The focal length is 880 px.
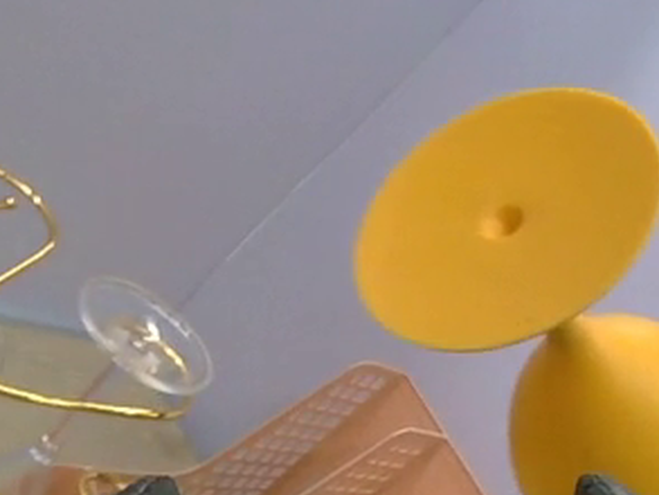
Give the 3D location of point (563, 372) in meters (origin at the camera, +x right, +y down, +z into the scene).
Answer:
(0.066, 0.035, 0.239)

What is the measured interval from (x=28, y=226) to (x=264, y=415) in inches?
13.03

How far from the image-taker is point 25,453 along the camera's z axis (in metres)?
0.808

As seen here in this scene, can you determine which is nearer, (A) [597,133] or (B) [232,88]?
(A) [597,133]

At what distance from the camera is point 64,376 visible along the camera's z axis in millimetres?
941

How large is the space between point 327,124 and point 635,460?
815 millimetres

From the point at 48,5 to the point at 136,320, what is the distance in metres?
0.431

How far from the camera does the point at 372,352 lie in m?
0.969

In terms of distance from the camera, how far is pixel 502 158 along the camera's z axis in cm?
21.1

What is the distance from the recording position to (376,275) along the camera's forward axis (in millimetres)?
217

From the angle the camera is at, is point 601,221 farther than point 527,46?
No

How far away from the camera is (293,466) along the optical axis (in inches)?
34.53

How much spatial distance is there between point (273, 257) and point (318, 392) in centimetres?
30.0

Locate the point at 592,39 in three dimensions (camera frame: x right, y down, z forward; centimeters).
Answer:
(27.6, -21.7, 91.9)

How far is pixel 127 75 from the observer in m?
0.833

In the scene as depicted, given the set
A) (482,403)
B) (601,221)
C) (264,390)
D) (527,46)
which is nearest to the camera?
(601,221)

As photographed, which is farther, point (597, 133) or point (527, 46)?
point (527, 46)

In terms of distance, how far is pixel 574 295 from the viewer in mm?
182

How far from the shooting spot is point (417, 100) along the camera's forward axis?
1.016 meters

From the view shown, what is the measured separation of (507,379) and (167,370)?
546 millimetres

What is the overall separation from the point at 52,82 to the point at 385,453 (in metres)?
0.436

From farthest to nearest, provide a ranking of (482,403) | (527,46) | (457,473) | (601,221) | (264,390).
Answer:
(264,390) → (527,46) → (482,403) → (457,473) → (601,221)

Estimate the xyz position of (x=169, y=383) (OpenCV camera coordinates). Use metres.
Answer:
(-0.068, 0.059, 0.381)
